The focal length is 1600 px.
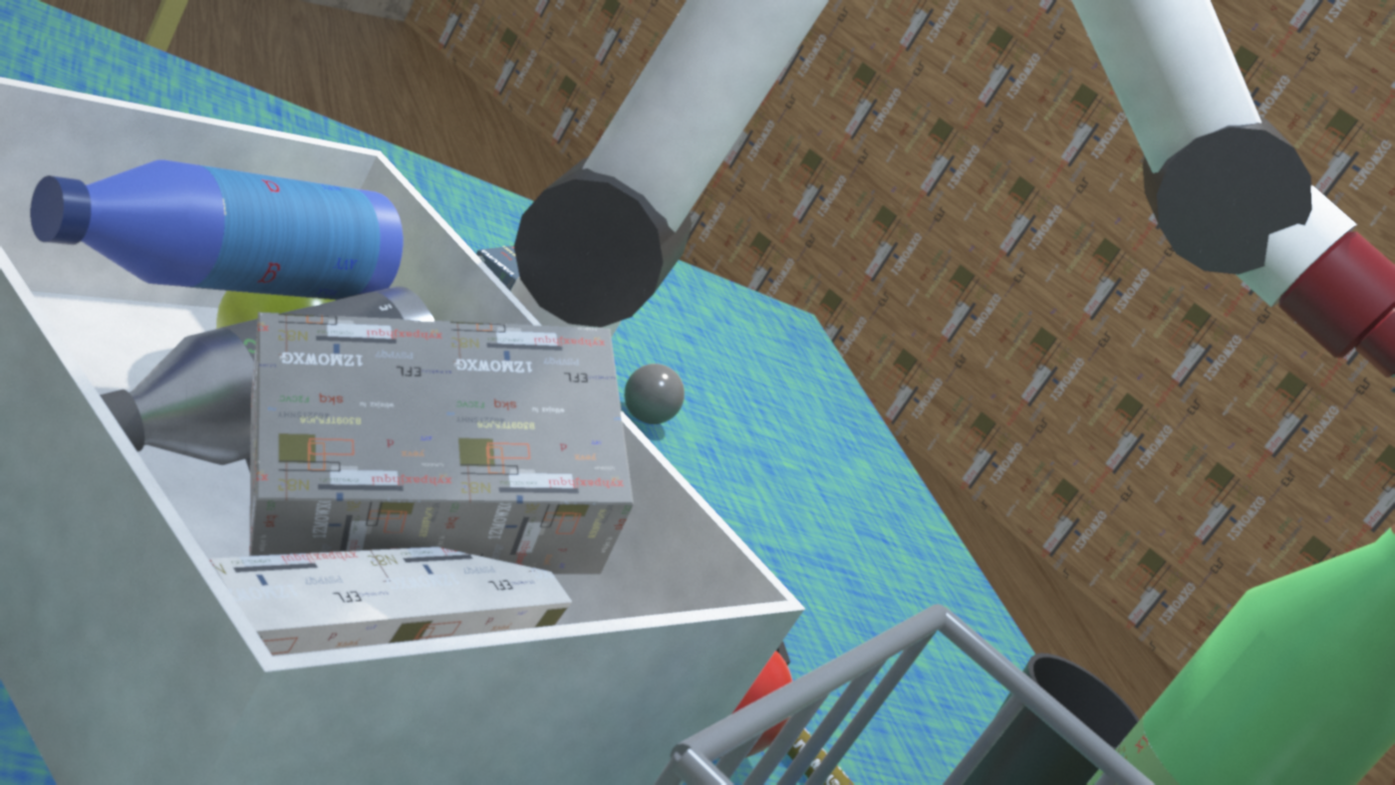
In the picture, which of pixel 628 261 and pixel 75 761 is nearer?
pixel 75 761

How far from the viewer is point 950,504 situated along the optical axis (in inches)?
157.84

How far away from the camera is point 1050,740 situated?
0.829 metres

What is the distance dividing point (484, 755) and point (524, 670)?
4.9cm

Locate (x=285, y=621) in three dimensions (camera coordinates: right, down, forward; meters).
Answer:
(-0.152, 0.085, 0.594)

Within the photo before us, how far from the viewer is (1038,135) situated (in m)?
3.973

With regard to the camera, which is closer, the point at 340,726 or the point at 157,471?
the point at 340,726

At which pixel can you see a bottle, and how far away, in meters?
[227,229], 0.753 meters

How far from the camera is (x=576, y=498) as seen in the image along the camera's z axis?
670 mm

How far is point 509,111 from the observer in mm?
4839

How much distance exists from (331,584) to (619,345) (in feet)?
2.029

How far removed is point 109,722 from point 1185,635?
3588 millimetres

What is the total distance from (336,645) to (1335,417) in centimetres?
341.5

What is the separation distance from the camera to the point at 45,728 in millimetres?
601

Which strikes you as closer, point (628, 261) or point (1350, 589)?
point (1350, 589)

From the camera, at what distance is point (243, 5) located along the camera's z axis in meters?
4.379

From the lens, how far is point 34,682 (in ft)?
1.991

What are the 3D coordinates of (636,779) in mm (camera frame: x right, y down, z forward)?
(-29, 182, 753)
